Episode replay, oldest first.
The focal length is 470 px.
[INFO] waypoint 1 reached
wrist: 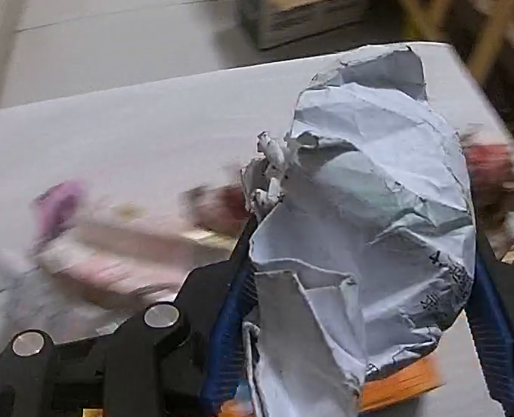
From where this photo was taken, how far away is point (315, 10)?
about 98.6 cm

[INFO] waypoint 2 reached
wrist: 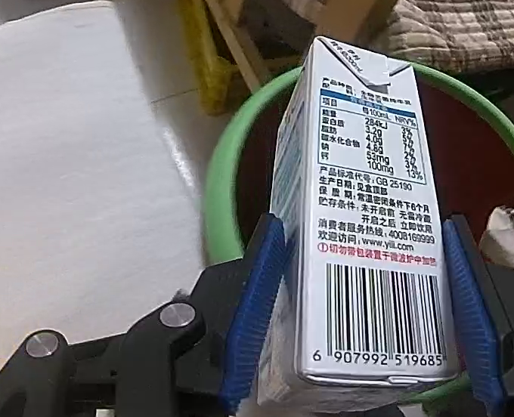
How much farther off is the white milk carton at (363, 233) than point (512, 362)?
about 4.1 cm

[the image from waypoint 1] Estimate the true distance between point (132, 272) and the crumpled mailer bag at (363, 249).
about 20.0 cm

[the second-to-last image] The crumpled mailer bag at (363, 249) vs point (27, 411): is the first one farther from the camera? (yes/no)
yes

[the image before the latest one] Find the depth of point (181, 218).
about 34.7 cm

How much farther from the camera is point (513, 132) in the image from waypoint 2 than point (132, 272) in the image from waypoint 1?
4.0 cm

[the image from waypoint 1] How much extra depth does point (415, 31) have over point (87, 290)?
about 64.8 cm

